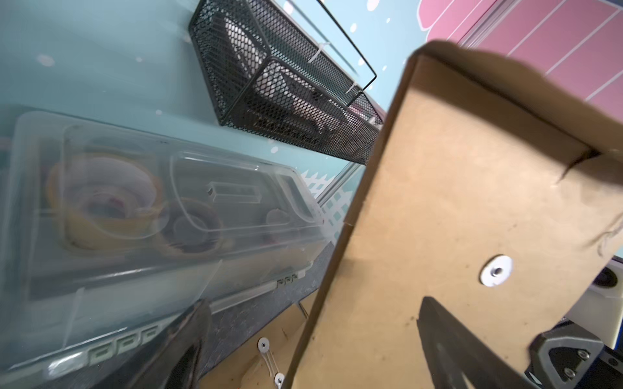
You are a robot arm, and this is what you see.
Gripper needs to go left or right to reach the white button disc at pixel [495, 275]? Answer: right
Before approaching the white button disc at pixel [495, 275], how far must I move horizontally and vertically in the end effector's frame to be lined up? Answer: right by 128 mm, down by 32 mm
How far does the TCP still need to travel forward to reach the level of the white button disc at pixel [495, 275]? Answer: 49 mm
